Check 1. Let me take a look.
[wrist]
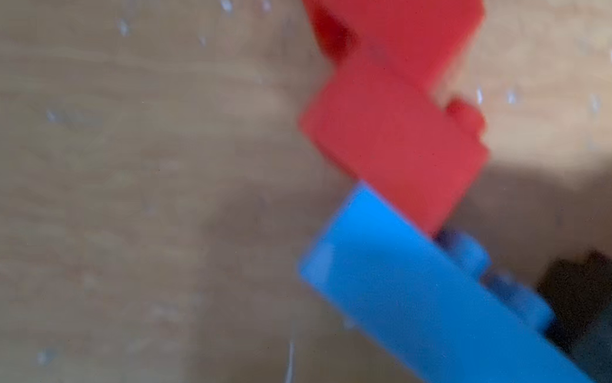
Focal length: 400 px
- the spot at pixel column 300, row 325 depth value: 10 cm
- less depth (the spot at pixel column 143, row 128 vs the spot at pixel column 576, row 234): the spot at pixel column 576, row 234
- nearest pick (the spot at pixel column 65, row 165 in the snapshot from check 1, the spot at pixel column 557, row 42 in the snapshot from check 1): the spot at pixel column 557, row 42 in the snapshot from check 1
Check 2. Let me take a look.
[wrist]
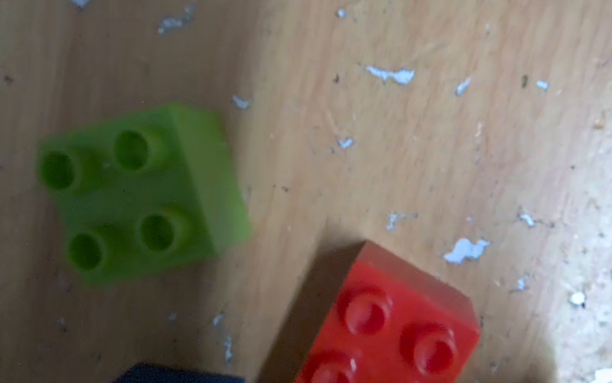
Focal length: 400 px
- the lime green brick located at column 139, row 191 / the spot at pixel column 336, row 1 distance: 6 cm
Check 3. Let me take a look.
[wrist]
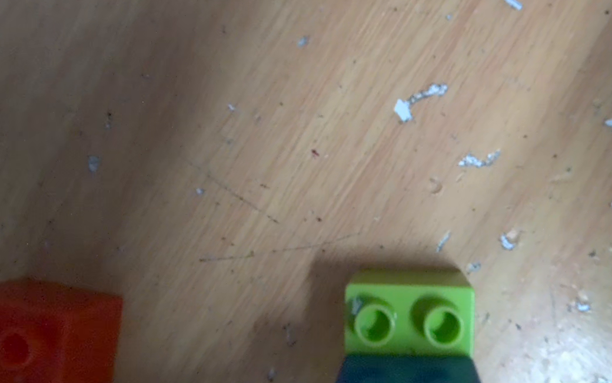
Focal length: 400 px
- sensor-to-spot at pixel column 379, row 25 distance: 11 cm
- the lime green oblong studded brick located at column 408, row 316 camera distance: 9 cm
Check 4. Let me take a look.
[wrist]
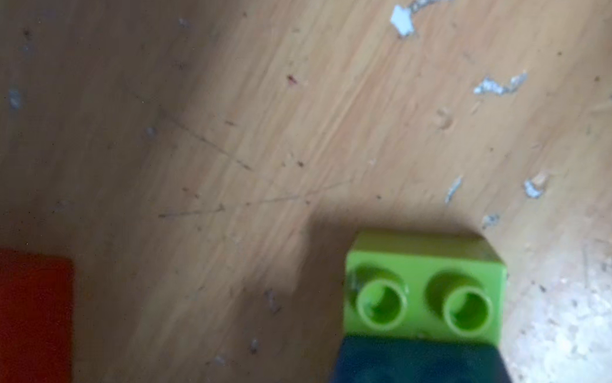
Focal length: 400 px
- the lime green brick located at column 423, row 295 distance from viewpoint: 7 cm
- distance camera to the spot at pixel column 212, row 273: 10 cm
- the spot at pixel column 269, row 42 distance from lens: 9 cm
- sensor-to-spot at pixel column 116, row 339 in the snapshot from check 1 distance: 11 cm
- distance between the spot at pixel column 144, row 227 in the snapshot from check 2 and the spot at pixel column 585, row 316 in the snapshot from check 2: 11 cm
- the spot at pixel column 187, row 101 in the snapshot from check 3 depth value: 12 cm
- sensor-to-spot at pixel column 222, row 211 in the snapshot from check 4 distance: 10 cm
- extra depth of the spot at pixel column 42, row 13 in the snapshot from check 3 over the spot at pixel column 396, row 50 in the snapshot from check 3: 2 cm
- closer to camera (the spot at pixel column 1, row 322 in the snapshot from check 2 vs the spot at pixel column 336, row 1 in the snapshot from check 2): the spot at pixel column 336, row 1 in the snapshot from check 2
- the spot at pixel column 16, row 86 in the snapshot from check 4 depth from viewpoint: 11 cm
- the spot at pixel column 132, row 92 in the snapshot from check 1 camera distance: 11 cm
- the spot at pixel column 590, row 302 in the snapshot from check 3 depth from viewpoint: 9 cm
